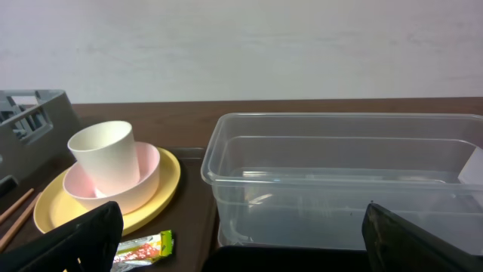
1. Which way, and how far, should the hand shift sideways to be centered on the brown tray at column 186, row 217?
6.6 cm left
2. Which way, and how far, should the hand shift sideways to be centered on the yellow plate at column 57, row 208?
23.9 cm left
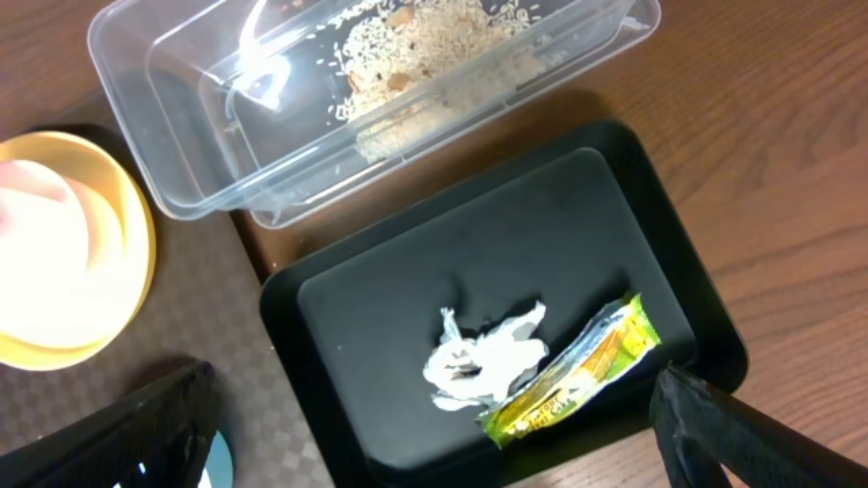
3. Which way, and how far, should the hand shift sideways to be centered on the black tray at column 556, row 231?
8.8 cm right
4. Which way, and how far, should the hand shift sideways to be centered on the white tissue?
3.2 cm right
